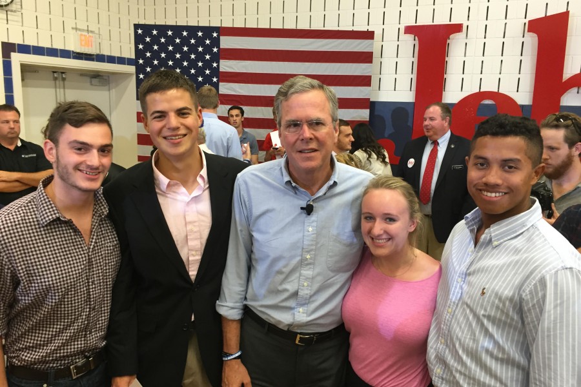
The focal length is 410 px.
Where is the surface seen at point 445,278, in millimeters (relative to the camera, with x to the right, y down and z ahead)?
(610, 336, 1596)

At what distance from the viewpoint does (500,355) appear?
1.26m

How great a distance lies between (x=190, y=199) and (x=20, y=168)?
3.30 meters

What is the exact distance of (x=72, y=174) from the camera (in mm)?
1609

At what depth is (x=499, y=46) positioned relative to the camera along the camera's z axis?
5.57 meters

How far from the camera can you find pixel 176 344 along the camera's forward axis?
190cm

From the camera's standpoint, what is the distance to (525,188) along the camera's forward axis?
4.33 feet

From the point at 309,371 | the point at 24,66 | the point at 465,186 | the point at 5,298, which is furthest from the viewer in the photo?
the point at 24,66

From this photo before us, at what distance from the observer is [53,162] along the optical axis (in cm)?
166

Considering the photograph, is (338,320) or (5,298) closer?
(5,298)

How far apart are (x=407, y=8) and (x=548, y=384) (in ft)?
19.2

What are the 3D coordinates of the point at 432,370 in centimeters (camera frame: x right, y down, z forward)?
(54, 67, 154)

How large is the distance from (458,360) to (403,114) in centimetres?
512

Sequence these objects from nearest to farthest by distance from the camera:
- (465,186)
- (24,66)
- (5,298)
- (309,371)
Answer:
(5,298) < (309,371) < (465,186) < (24,66)

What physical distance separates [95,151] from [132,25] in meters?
6.60

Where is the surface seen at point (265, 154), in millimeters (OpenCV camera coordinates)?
(-403, -617, 6418)

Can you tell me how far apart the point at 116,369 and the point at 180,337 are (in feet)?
0.99

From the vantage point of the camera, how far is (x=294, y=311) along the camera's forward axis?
178cm

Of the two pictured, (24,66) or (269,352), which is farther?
(24,66)

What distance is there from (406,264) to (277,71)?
4.86 metres

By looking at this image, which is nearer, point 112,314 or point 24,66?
point 112,314

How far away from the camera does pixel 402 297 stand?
5.60 feet

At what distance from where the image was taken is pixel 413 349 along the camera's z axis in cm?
168
